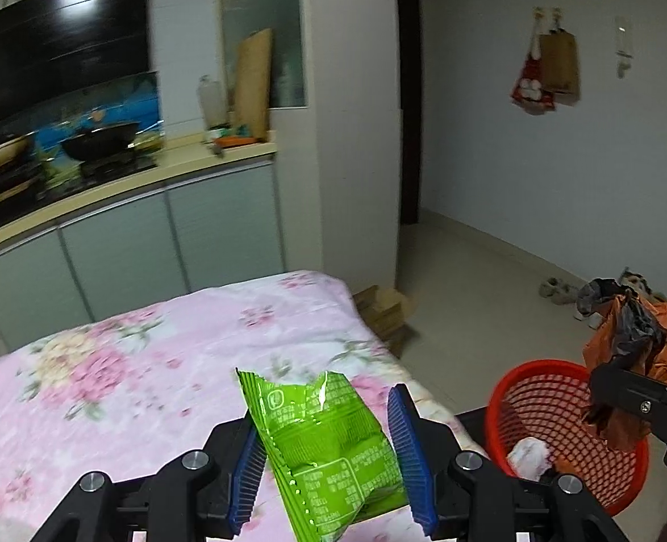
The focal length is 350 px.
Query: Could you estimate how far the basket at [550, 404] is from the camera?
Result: about 361 millimeters
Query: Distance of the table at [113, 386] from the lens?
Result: about 310 millimeters
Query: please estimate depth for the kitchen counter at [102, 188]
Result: about 857 millimeters
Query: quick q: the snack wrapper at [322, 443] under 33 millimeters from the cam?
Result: nope
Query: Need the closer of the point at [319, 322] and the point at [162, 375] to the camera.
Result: the point at [162, 375]
